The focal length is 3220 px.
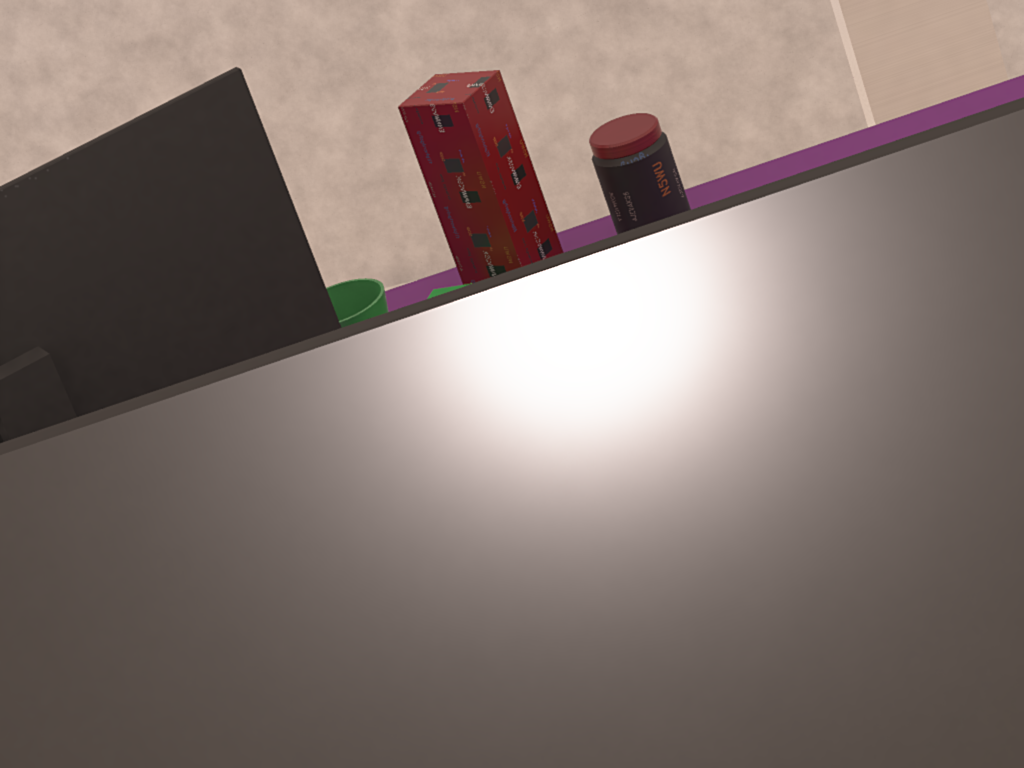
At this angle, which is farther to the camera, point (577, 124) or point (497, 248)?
point (577, 124)

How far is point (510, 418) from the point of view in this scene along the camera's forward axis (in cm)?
226.5

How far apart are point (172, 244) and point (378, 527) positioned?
0.360 meters

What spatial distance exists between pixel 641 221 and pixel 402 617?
737 millimetres

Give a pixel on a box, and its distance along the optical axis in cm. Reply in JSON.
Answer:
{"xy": [479, 174], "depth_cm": 291.8}

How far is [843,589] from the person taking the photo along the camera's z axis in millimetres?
2346

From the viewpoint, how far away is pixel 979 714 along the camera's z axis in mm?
2401

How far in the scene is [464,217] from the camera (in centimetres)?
295.7

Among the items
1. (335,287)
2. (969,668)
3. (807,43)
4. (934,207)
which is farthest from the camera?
(807,43)

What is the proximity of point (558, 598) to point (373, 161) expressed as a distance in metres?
3.060

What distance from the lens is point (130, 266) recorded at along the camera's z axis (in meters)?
2.514

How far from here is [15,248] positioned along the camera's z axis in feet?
8.084

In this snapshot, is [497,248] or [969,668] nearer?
[969,668]

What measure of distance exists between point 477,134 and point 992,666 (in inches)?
30.59

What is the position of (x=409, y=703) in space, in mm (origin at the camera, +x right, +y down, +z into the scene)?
(-75, 234, 2354)

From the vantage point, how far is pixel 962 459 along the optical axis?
90.95 inches

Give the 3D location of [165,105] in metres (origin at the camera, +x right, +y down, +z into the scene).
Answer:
(-0.269, -0.216, 2.496)

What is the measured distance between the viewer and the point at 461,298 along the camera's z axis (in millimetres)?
2225
